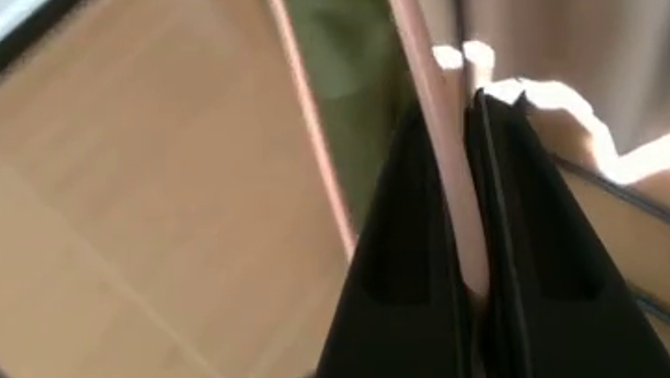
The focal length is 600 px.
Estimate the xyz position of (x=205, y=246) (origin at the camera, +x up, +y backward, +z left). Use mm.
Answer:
(-116, -1292, 257)

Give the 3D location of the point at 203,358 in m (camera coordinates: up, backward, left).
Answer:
(-0.312, -1.186, 0.236)

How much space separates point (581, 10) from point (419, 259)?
953 mm

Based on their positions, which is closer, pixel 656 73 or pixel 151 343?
pixel 656 73

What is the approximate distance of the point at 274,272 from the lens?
4.022ft

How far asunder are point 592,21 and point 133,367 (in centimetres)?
103.3

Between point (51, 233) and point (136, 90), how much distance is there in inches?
15.29

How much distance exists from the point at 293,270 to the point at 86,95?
75.6cm

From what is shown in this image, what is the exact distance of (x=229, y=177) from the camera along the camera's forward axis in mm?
1354

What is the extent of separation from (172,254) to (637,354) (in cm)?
128.9

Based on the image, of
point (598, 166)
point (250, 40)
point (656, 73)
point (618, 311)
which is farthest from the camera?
point (250, 40)

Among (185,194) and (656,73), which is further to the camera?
(185,194)

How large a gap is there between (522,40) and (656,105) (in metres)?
0.28

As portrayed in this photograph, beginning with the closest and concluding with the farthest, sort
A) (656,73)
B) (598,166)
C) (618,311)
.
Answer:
(618,311), (656,73), (598,166)

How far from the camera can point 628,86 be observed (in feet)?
2.85

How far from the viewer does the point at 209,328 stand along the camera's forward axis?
120.9cm

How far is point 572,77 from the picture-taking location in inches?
43.06

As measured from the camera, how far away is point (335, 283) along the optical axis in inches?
46.73

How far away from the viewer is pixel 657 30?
0.72 metres

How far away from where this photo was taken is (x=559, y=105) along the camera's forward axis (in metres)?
1.17

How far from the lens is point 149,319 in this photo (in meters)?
1.25

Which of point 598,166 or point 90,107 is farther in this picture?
point 90,107

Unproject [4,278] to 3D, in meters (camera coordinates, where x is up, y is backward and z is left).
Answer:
(-0.185, -1.384, 0.688)
